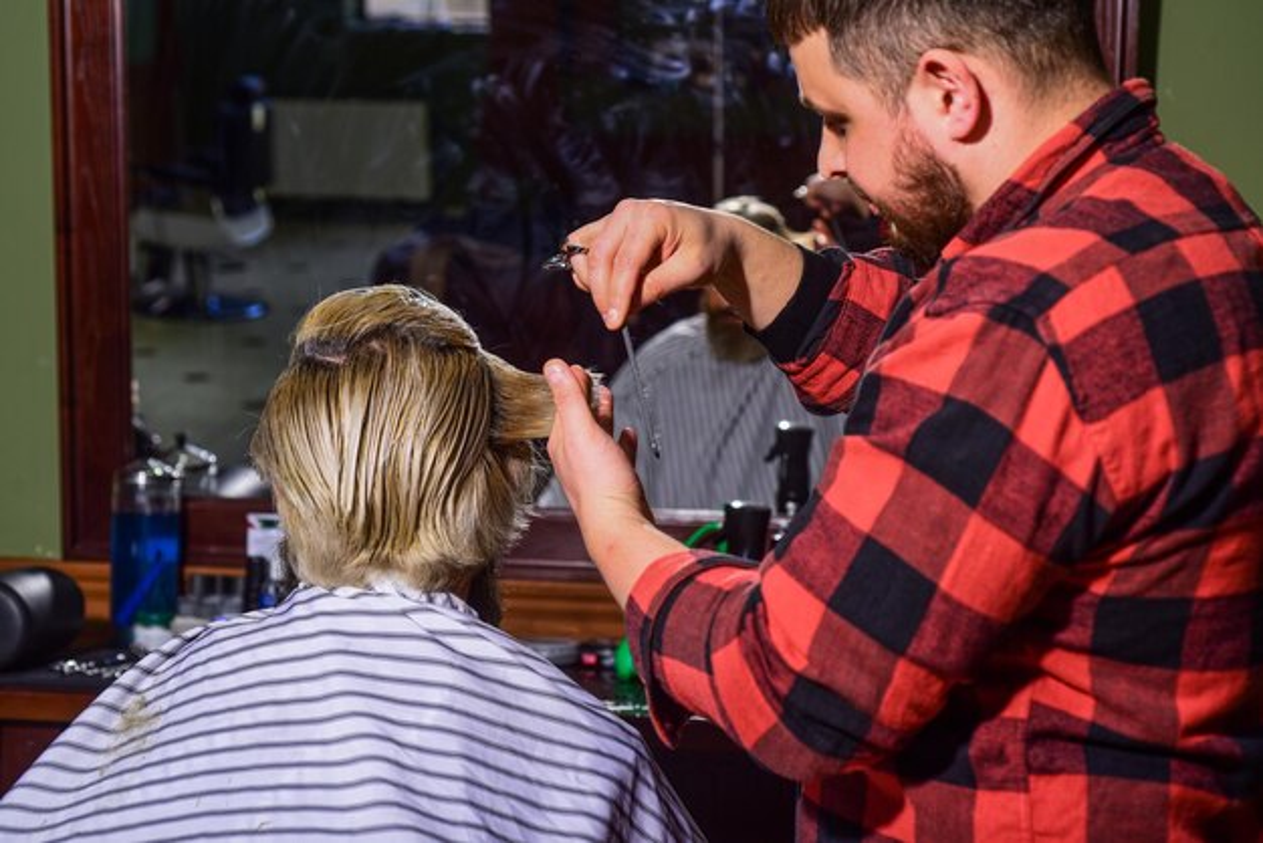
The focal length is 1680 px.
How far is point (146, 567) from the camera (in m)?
2.832
